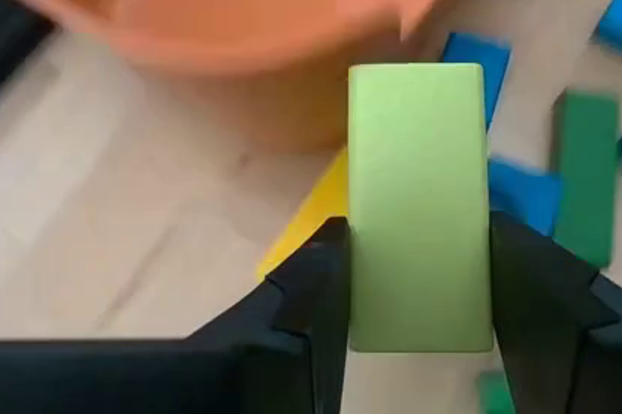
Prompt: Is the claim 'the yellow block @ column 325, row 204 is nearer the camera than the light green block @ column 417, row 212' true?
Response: no

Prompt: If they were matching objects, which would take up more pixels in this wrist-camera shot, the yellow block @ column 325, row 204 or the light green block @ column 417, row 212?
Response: the light green block

